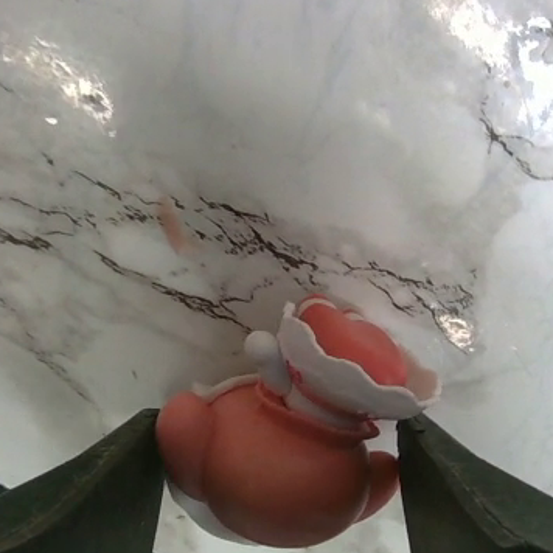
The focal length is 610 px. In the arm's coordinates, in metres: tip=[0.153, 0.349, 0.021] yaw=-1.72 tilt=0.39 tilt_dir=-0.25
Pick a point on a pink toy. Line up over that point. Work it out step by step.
Pink toy: at (272, 468)
Going straight down, the gripper lands at: (280, 423)
Gap right in the image ≈ -0.001 m
Gap up in the image ≈ 0.008 m (measured parallel to the ground, though from here the point appears below the landing spot)
Image right, in the arm's axes = (cos(yaw), sin(yaw)) = (cos(-1.72), sin(-1.72)) = (-0.149, -0.989)
Image up, in the arm's axes = (-sin(yaw), cos(yaw)) = (0.989, -0.149)
Move = gap right * image right + gap up * image up = -0.001 * (-0.149, -0.989) + 0.008 * (0.989, -0.149) = (0.008, 0.000) m
New position = tip + move = (0.153, 0.349) + (0.008, 0.000) = (0.161, 0.349) m
Length of the move = sqrt(0.008^2 + 0.000^2) = 0.008 m
Already lined up (within 0.02 m)? 0.008 < 0.02, so yes
